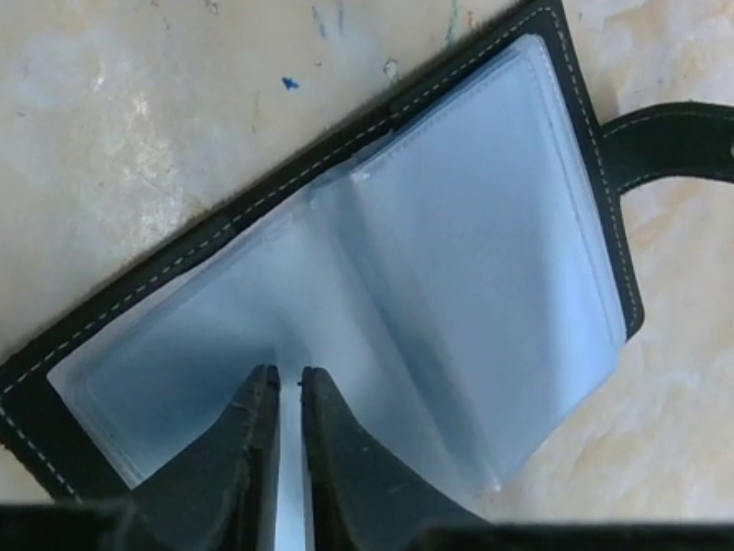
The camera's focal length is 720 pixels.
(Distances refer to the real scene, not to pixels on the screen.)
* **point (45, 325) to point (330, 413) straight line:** 5.7 cm
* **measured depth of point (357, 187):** 15.2 cm
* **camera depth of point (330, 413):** 11.4 cm
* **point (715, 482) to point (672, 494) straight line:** 2.7 cm
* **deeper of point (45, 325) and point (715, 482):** Point (715, 482)
